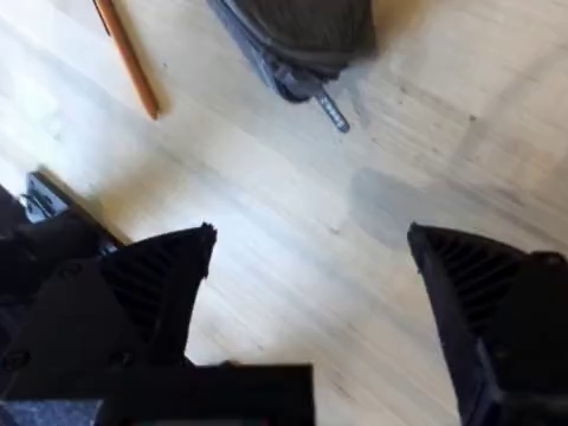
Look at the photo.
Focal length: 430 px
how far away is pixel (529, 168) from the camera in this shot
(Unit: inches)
10 inches
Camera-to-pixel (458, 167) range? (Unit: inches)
10 inches
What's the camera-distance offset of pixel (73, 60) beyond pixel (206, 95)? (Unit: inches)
3 inches
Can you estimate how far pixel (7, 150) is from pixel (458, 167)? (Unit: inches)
22 inches
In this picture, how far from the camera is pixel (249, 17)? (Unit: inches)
9 inches
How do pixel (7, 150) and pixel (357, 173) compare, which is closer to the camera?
pixel (357, 173)
